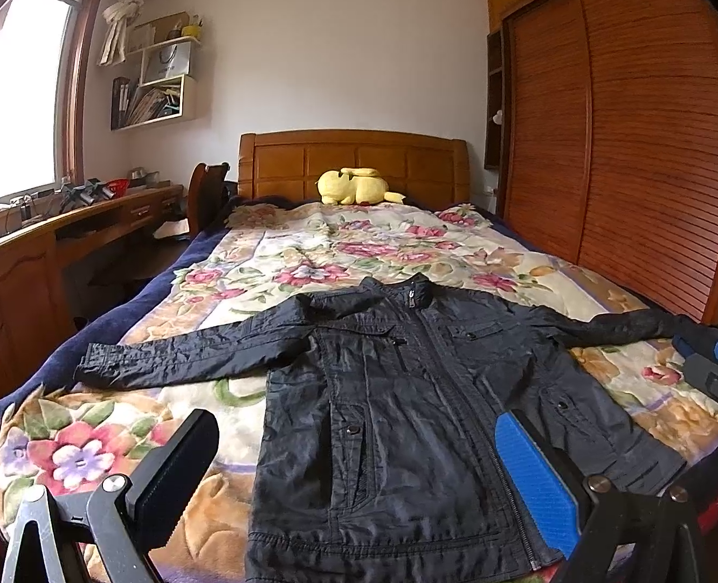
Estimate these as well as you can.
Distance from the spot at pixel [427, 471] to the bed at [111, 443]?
Around 37.9 centimeters.
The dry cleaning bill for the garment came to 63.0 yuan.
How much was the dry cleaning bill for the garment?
The dry cleaning bill was 63.0 yuan.
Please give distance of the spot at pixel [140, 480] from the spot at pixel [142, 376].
Around 47.2 centimeters.
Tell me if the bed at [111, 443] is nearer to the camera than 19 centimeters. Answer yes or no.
No.
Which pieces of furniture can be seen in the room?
Bed, desk, chair, wall shelves, wardrobe
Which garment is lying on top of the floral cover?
A dark jacket is lying on top of the floral cover.
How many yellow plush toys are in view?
There is one yellow plush toy.
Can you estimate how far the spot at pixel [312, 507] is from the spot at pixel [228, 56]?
Around 233.8 centimeters.
